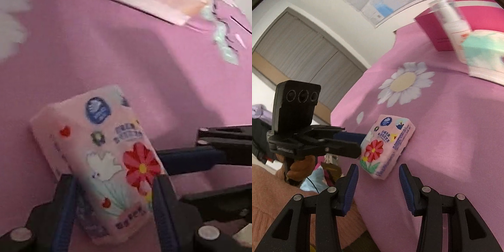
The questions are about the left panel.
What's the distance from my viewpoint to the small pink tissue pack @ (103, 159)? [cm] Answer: about 11.6 cm
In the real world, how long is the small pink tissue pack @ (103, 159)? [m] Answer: about 0.067 m
